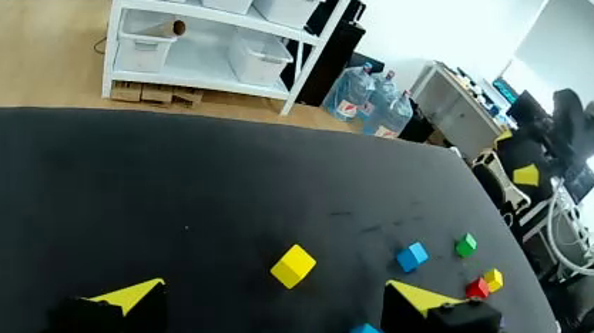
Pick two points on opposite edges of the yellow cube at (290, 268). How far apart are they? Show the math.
Actual size ≈ 4.1 cm
Endpoints: (279, 280), (306, 253)
Size in the image = √((306 - 279)² + (280 - 253)²) = 38 px
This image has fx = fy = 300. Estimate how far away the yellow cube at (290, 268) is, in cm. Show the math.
Distance = focal length · actual size / size in the image = 300 · 4.1 / 38 = 32.4 cm
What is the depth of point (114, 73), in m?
1.305
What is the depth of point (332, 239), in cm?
37.9
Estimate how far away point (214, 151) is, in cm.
39.7
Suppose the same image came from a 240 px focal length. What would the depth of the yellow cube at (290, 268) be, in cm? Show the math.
Distance = focal length · actual size / size in the image = 240 · 4.1 / 38 = 25.9 cm
